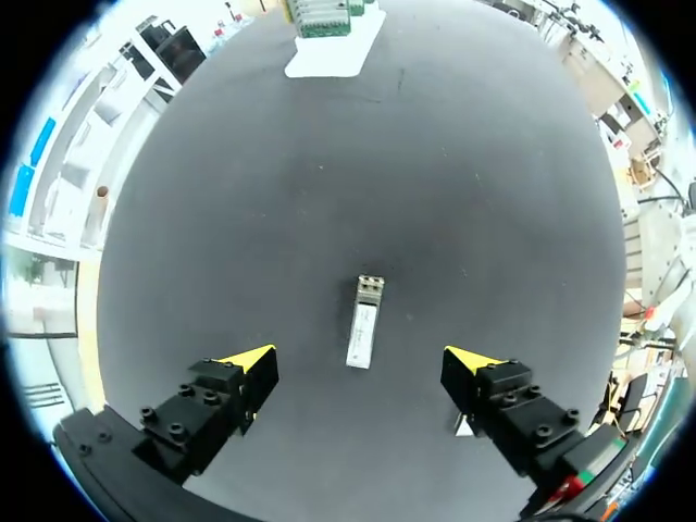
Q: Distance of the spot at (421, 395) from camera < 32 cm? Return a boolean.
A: true
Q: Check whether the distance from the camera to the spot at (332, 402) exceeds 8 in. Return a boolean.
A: false
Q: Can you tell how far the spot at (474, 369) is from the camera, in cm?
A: 7.8 cm
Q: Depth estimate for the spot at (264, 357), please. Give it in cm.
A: 9.1 cm
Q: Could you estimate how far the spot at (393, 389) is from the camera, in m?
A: 0.130 m
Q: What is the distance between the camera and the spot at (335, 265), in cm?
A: 14.4 cm
